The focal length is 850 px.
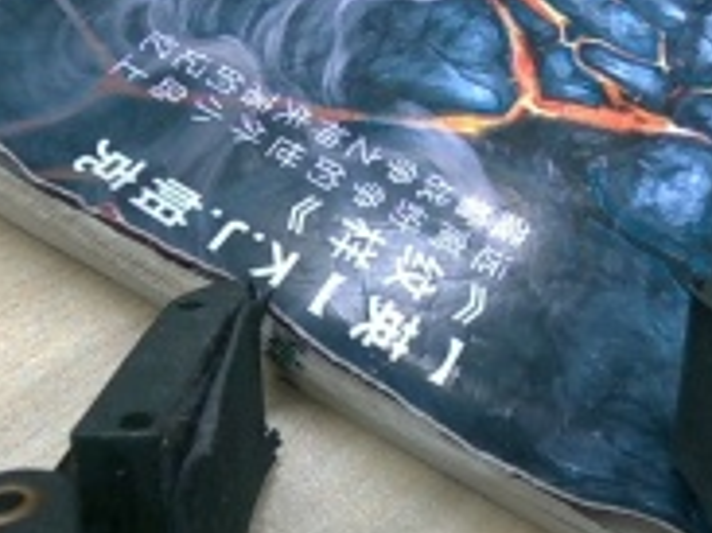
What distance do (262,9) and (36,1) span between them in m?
0.034

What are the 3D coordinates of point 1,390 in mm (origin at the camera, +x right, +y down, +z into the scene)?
(-45, 16, 110)

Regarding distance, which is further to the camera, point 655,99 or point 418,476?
point 655,99

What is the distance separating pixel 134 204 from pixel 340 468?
1.78 inches

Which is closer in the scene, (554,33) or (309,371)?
(309,371)

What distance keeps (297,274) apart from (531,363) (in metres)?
0.033

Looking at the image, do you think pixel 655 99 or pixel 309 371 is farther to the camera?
pixel 655 99

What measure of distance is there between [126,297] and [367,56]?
51 millimetres

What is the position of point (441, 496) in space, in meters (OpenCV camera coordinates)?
(0.011, 0.030, 0.108)

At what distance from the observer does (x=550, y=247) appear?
0.386 feet

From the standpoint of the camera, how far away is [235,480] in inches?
3.16

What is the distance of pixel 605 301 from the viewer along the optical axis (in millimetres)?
103

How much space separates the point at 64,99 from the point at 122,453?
75mm

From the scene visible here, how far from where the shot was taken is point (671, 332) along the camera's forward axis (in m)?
0.098

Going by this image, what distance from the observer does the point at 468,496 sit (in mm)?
109

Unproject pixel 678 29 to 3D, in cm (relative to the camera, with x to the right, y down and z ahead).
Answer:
(5.5, -4.0, 14.1)

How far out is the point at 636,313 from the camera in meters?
0.100

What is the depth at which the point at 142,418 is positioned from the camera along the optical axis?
0.068 metres

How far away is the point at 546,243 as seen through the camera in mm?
118

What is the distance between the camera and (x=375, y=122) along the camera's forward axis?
0.125 metres

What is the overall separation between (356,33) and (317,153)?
0.080 ft
